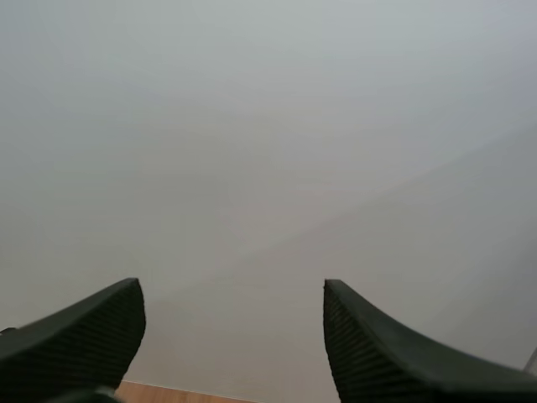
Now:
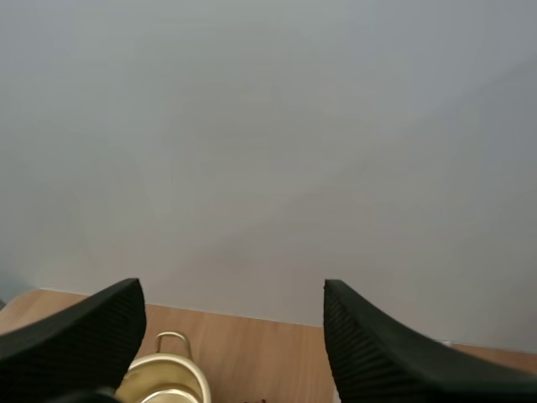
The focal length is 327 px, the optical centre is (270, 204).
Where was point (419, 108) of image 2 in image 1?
[323, 211]
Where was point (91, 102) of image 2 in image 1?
[49, 161]
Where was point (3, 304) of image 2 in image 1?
out of view
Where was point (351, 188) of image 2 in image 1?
[268, 266]
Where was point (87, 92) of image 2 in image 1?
[49, 153]
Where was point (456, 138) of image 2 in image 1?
[347, 236]
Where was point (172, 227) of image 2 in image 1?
[97, 285]
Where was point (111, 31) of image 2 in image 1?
[89, 112]
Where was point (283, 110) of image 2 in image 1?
[221, 197]
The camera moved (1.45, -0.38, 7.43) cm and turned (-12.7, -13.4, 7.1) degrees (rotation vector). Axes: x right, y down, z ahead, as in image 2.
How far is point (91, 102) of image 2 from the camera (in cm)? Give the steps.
In image 1: (49, 161)
Lens distortion: small
With the camera's turn undone = (49, 161) rotated by (12.7, 13.4, -7.1) degrees = (133, 115)
Disparity in x = 133 - 91 = 42 px
Pixels from centre = 133 - 270 = -137 px
Depth = (focal length · move right - pixels from centre · move ahead) / disparity = (327 · 1.45 - (-137) · 7.43) / 42 = (474.15 - (-1017.91)) / 42 = 1492.06 / 42 = 35.5 cm
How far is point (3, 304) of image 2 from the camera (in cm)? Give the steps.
In image 1: out of view, so can't triangulate
Depth ≈ 77.3 cm
